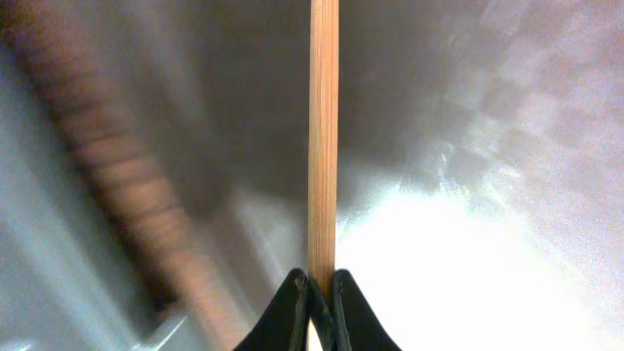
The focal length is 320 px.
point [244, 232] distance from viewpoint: 12.7 centimeters.
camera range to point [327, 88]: 9.0 centimeters.
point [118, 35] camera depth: 11.2 centimeters.
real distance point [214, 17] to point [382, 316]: 13.2 centimeters.
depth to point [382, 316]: 13.2 centimeters.
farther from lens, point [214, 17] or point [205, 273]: Point [205, 273].
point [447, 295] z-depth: 12.7 centimeters.
